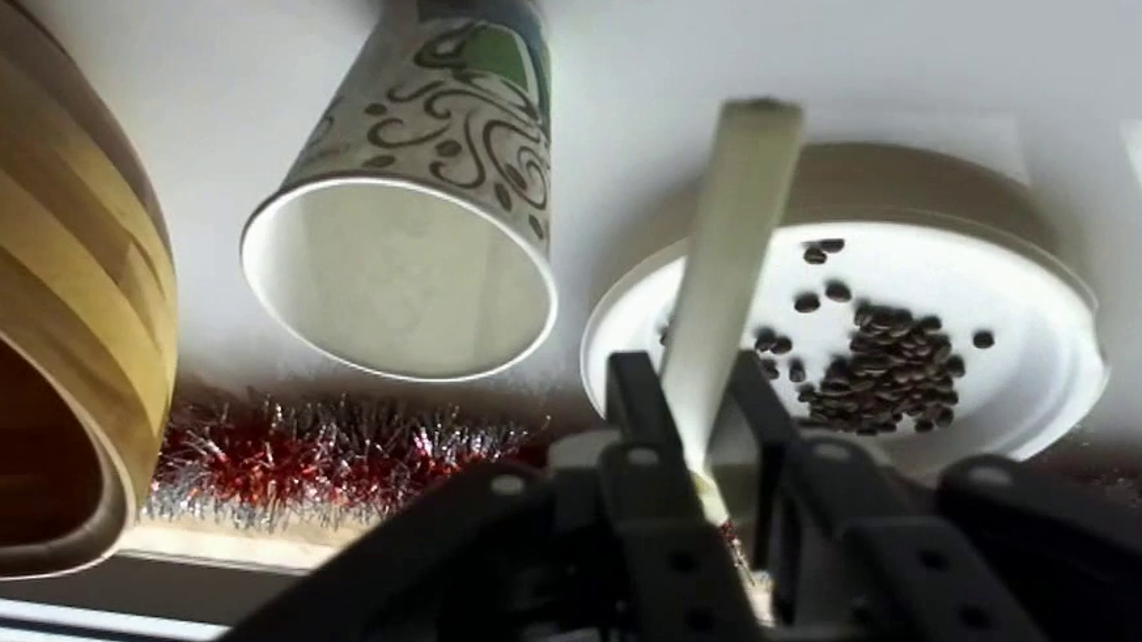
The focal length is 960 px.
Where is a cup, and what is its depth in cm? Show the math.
Location: (411, 307)
Opposite edges: (344, 361), (546, 45)
Span in pixels = √((546 − 344)² + (361 − 45)²) = 375 px
Actual span ≈ 11.6 cm
Depth = focal length × actual span ÷ span in pixels = 960 × 11.6 ÷ 375 = 29.7 cm
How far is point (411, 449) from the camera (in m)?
0.543
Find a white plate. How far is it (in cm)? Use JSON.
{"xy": [986, 285], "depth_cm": 38.9}
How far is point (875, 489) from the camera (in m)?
0.120
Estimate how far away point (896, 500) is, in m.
0.117
